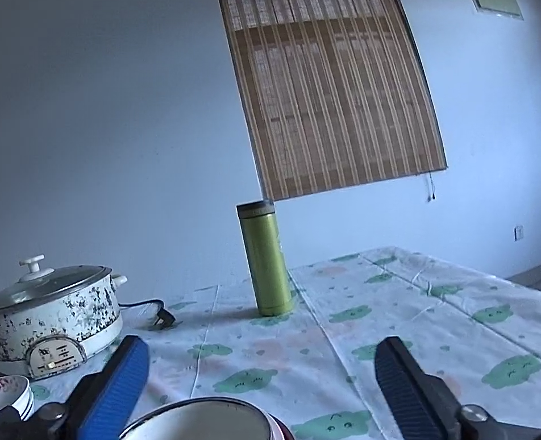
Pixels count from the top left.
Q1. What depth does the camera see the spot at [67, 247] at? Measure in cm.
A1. 183.2

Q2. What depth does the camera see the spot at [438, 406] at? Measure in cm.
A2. 7.5

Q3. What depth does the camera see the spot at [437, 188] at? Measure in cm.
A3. 200.3

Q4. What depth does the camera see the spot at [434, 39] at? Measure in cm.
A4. 196.1

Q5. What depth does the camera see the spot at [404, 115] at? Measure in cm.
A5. 197.5

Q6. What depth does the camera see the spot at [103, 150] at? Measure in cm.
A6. 182.4

